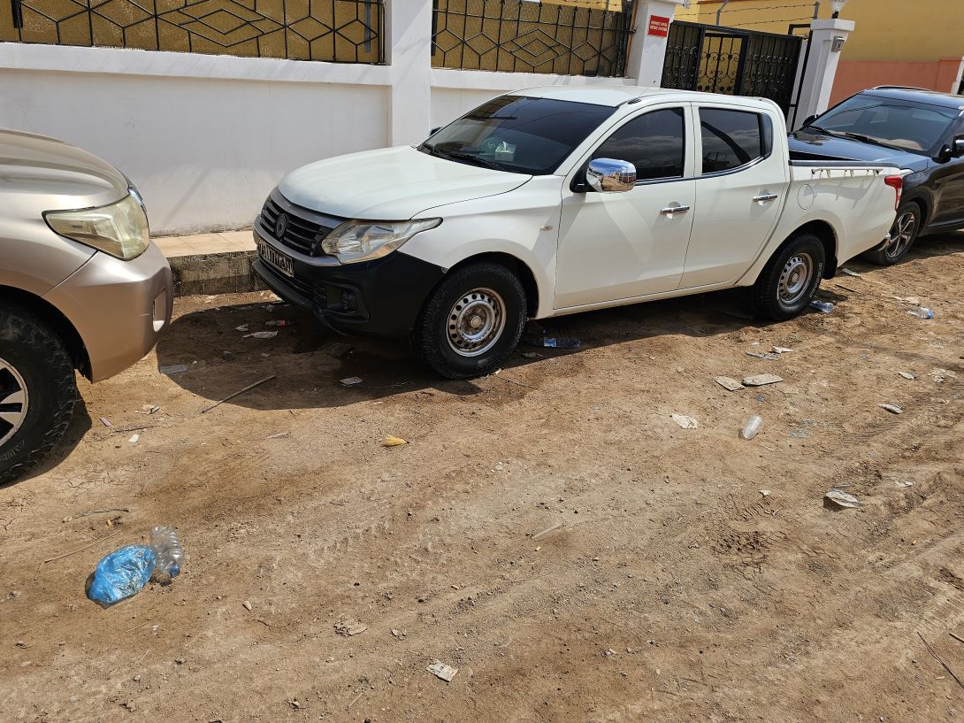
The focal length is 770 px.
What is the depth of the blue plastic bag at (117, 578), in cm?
293.8
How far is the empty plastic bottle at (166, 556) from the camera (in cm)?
310.1
